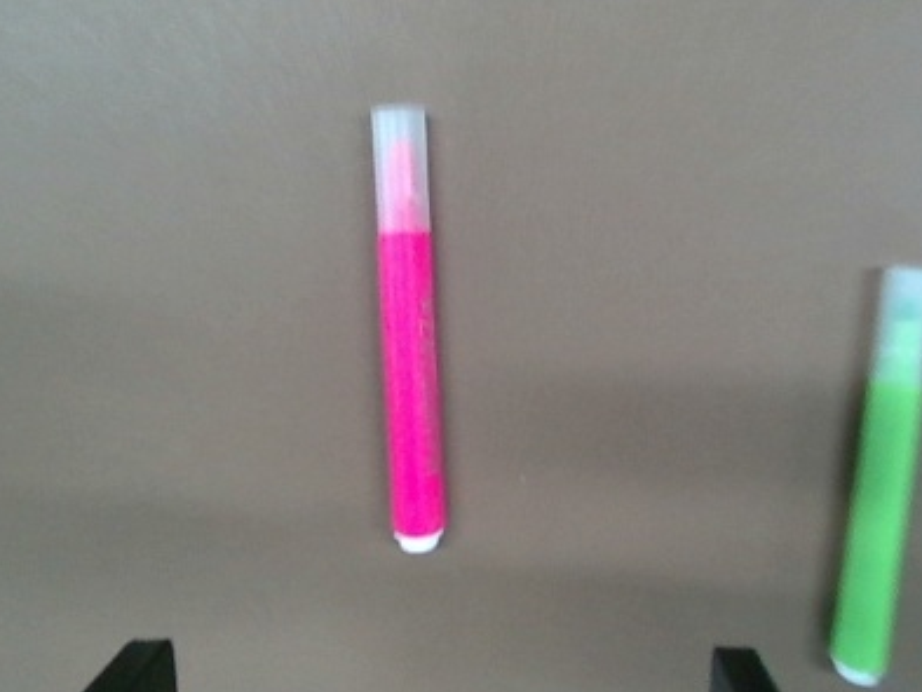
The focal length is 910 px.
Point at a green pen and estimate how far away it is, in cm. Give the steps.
Position in the image: (911, 289)
Edges: (855, 681), (913, 268)
Span in the image = √((913 − 855)² + (681 − 268)²) = 417 px
Actual span ≈ 13.0 cm
Depth = focal length × actual span ÷ span in the image = 910 × 13.0 ÷ 417 = 28.4 cm
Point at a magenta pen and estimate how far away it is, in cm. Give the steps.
Position in the image: (400, 125)
Edges: (397, 105), (420, 553)
Span in the image = √((420 − 397)² + (553 − 105)²) = 449 px
Actual span ≈ 13.2 cm
Depth = focal length × actual span ÷ span in the image = 910 × 13.2 ÷ 449 = 26.8 cm
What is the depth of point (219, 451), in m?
0.280
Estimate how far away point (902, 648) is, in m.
0.292
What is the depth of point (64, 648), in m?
0.289
